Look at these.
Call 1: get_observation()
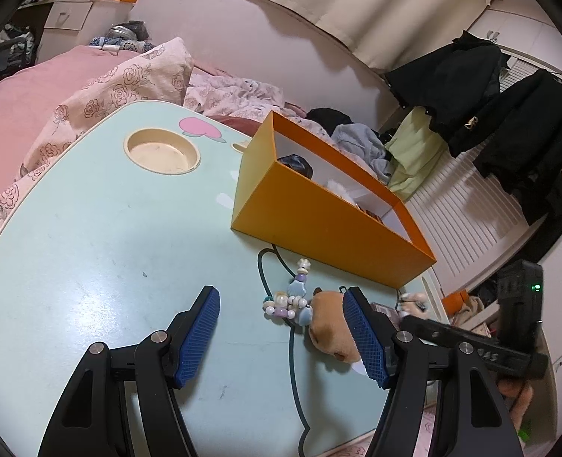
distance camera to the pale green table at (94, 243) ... 10.2cm
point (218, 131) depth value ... 27.2cm
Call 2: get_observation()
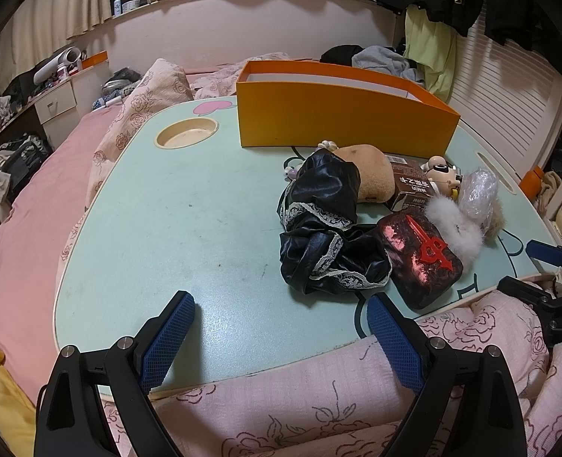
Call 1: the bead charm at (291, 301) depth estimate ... 14.6cm
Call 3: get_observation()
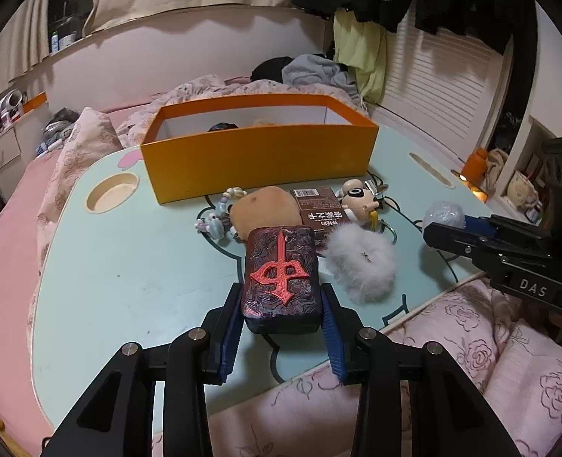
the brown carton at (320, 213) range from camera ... 18.2cm
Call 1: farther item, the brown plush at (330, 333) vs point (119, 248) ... the brown plush at (330, 333)
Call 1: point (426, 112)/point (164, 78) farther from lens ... point (426, 112)
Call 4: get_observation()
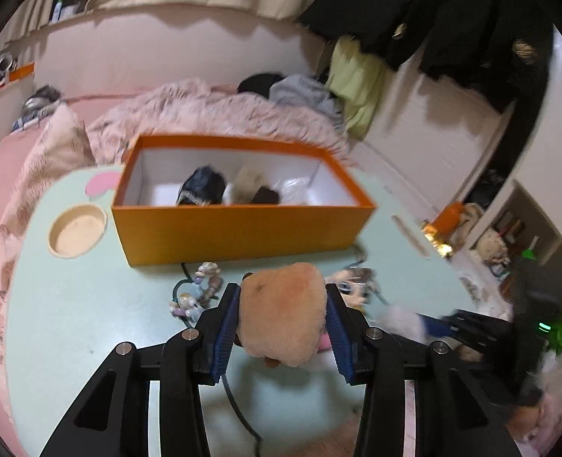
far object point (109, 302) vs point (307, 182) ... point (307, 182)
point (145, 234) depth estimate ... 14.9cm
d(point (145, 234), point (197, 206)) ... 4.8cm
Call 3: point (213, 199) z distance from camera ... 21.6cm
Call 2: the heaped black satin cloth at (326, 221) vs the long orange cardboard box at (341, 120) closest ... the heaped black satin cloth
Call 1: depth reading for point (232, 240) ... 17.0cm
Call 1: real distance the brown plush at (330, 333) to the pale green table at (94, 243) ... 15.5cm
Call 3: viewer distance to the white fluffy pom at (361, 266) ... 14.2cm
